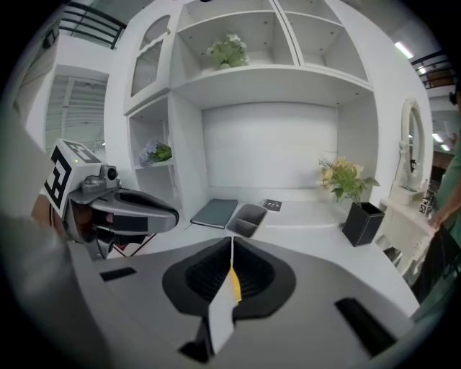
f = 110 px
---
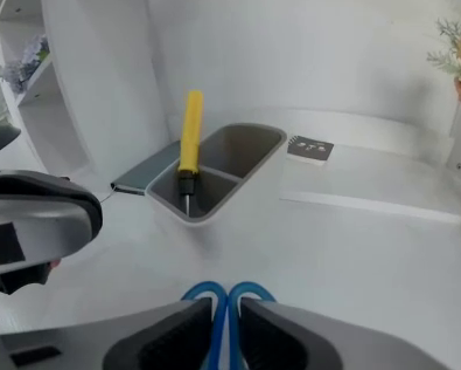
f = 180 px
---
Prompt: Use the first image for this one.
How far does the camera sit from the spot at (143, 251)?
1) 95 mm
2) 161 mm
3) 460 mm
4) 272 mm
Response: 4

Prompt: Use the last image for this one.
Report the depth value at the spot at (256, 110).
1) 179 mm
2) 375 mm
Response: 2

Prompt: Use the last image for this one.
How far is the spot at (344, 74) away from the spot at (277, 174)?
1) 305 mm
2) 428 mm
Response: 1

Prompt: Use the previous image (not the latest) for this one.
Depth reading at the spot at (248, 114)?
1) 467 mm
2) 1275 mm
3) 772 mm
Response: 1

